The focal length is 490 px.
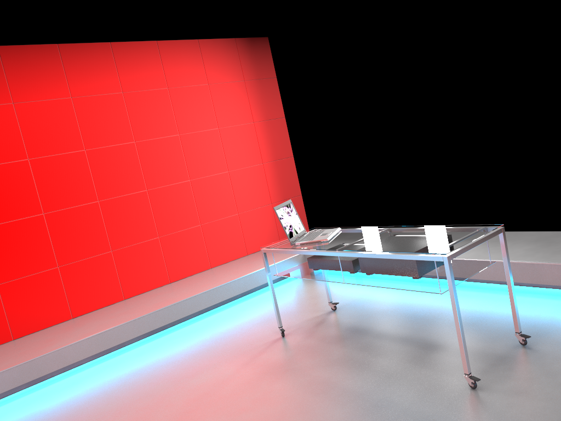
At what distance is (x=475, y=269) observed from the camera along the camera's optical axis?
2.65 m

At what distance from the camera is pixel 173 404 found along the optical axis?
2.91 m

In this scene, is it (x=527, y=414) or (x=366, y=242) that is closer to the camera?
(x=527, y=414)

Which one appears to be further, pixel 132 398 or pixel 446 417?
pixel 132 398

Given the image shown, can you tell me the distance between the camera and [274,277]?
16.1ft

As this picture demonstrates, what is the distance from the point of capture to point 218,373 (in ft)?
10.5

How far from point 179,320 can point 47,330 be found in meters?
1.13

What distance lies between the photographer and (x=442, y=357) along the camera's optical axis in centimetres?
276

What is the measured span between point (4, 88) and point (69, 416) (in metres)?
2.84

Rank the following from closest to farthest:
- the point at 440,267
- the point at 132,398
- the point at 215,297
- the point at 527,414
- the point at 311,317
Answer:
the point at 527,414 → the point at 440,267 → the point at 132,398 → the point at 311,317 → the point at 215,297

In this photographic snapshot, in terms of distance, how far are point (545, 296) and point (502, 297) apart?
10.8 inches

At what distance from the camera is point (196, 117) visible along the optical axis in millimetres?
5344

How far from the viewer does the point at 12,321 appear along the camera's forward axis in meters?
4.19

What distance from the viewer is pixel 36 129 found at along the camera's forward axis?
4.37m

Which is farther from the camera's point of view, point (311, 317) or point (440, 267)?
point (311, 317)

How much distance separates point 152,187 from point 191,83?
1.24 m

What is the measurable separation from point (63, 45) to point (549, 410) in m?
4.68

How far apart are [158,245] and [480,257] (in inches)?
122

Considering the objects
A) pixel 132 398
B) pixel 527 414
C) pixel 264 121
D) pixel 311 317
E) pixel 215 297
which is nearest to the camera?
pixel 527 414

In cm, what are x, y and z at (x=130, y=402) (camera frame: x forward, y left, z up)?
(306, 95, -121)

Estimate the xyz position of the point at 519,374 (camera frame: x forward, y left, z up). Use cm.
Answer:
(242, -119, -81)

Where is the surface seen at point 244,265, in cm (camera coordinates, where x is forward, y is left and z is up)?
(518, 38, -58)

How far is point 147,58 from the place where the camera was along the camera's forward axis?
5025 millimetres
